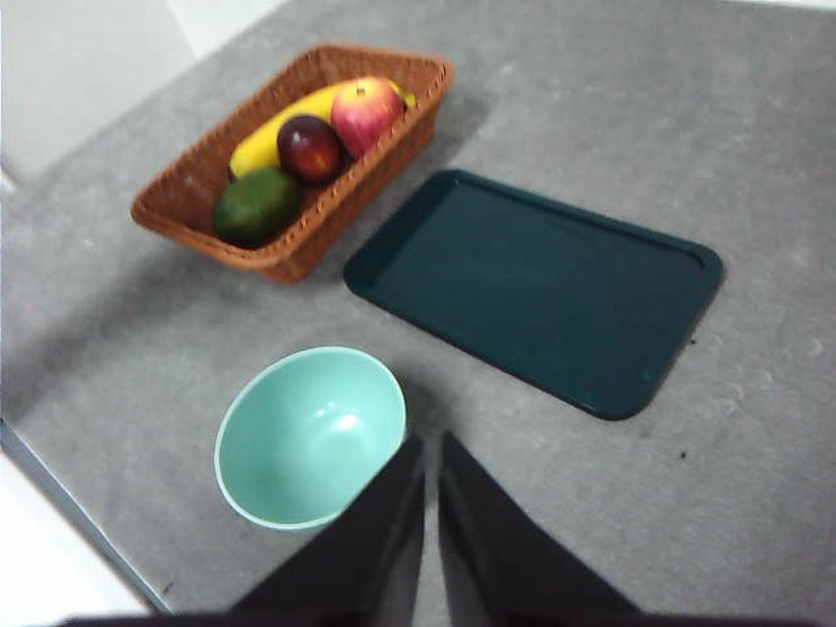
Tell me the x, y and z of the avocado as seen from the camera, in cm, with x forward, y left, z up. (51.3, 14.7, 9.2)
